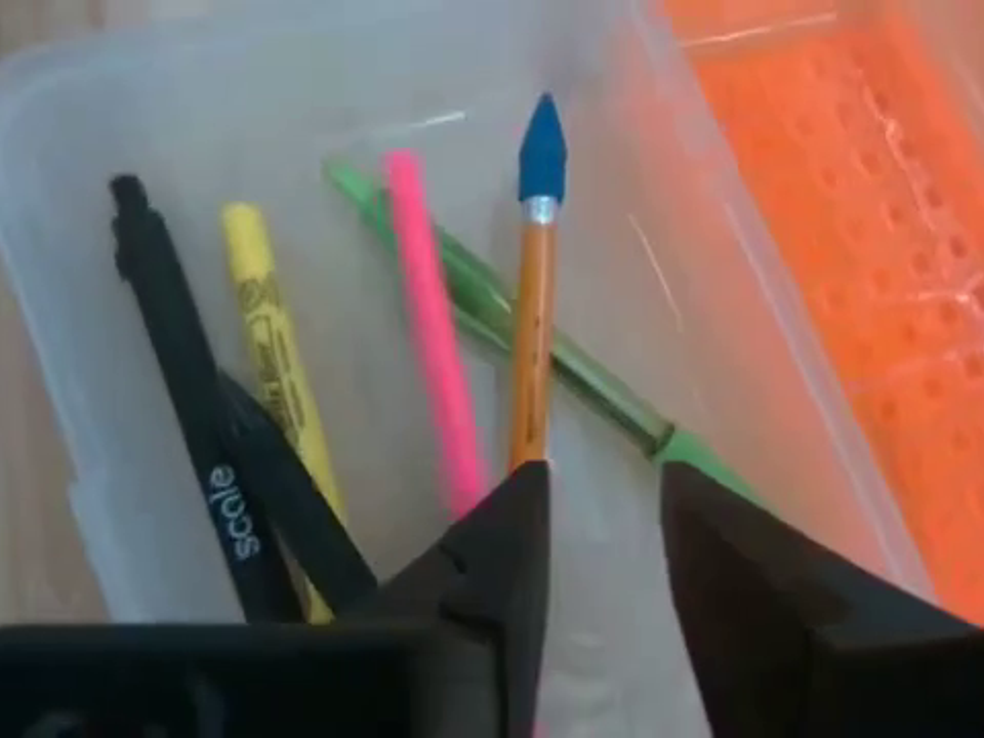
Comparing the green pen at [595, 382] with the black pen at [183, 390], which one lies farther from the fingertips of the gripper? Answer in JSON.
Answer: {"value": "black pen"}
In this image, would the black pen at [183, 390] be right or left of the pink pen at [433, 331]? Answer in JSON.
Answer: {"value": "left"}
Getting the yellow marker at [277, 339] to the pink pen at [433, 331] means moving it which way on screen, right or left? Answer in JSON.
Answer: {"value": "right"}
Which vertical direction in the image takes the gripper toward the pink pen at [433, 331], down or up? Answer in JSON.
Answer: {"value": "up"}
